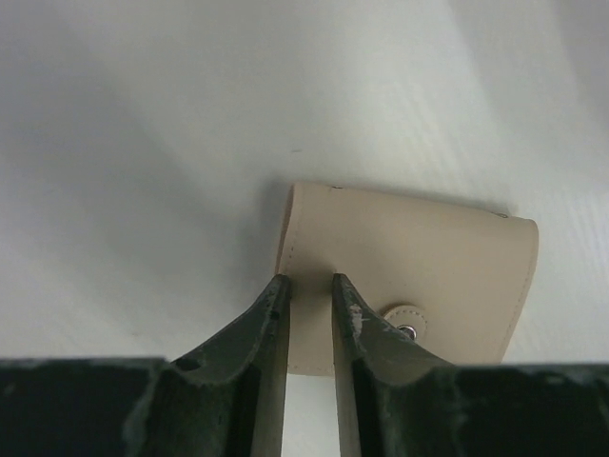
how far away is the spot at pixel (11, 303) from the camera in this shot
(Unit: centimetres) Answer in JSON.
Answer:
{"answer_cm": 15.0}
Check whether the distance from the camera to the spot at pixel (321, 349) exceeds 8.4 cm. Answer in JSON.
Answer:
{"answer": true}
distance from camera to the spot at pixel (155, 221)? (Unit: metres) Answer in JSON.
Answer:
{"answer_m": 0.149}
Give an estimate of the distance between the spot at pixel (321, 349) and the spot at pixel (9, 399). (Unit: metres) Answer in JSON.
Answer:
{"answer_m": 0.129}
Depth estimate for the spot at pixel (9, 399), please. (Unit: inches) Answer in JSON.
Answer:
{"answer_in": 1.3}
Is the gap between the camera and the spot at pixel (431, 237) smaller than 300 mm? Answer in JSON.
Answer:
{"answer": true}
